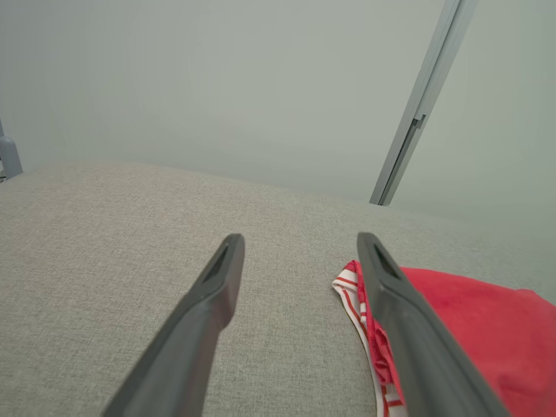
camera-to-pixel (288, 26) distance: 61.4 cm
the garment at pixel (486, 336) camera range: 19.3 cm
pixel (215, 328) distance from lens: 7.8 cm
estimated depth of pixel (190, 136): 73.4 cm
camera distance difference pixel (497, 132) vs pixel (175, 335): 61.8 cm
sensor-to-pixel (350, 229) distance: 37.5 cm
pixel (306, 143) distance from lens: 72.9 cm
pixel (190, 136)–the garment at pixel (486, 336) distance: 71.1 cm
